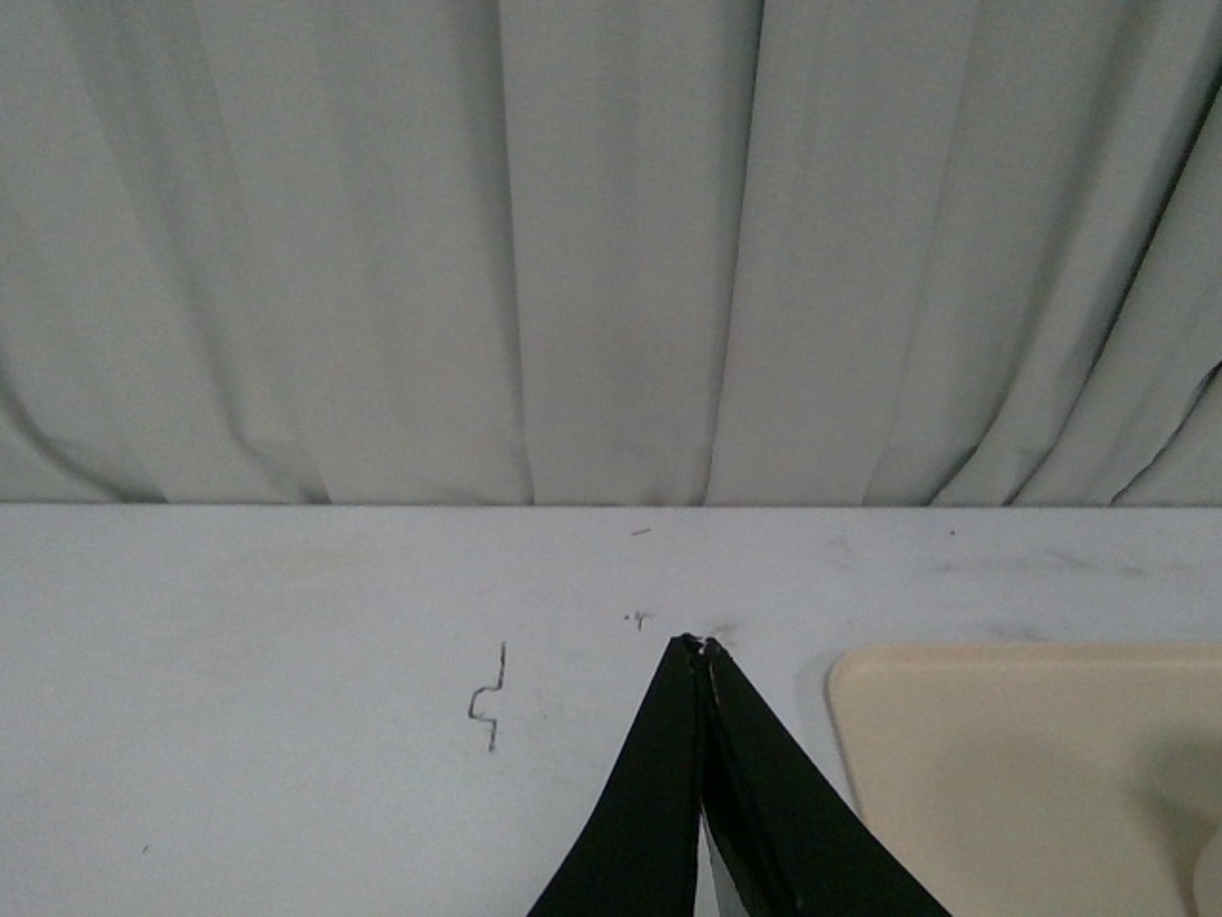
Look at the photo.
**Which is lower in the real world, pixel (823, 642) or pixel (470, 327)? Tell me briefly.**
Pixel (823, 642) is lower.

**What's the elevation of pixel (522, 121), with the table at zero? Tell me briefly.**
Its height is 25.9 cm.

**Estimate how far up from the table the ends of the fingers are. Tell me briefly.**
I'd estimate 23.8 cm.

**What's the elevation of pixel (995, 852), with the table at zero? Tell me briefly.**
Its height is 0.0 cm.

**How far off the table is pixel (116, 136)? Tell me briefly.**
It's 25.3 cm up.

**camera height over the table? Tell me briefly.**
The camera is at 31.0 cm.

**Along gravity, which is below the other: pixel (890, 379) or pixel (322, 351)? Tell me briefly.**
Pixel (890, 379) is lower.

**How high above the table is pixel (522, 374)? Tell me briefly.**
Its height is 12.0 cm.

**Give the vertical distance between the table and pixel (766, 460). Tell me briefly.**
It's 5.1 cm up.

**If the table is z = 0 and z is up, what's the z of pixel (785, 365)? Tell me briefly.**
It's 12.7 cm up.

